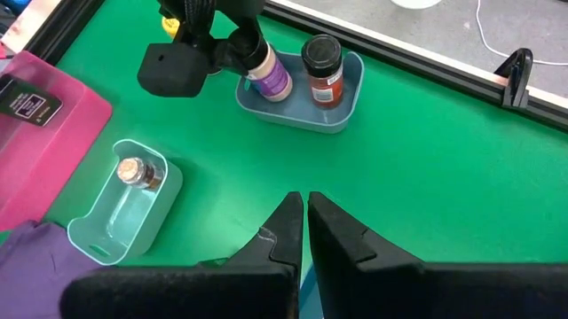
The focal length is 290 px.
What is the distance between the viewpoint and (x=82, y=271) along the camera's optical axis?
1.382ft

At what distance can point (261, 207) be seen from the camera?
1.300ft

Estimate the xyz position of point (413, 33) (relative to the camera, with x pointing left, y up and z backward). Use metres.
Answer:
(-0.603, 0.580, -1.325)

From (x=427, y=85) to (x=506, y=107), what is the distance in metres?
0.098

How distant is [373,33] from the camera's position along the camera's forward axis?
0.417 m

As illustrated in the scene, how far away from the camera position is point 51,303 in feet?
1.374

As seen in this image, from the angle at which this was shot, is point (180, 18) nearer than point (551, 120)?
Yes

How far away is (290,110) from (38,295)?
0.465 m

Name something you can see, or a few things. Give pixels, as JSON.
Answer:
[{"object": "small grey-blue tray", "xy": [342, 112]}]

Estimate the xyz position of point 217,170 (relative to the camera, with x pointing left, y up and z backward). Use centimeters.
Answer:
(9.6, -1.8, -42.5)

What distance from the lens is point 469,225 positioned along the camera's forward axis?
0.336 meters

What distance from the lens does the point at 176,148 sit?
450 mm

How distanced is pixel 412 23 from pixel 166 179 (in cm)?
139.2

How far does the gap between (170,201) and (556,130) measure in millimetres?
503

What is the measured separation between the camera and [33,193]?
0.432 metres

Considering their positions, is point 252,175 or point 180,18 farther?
point 252,175

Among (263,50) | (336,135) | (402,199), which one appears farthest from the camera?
(336,135)

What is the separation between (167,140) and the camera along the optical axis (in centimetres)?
45.7
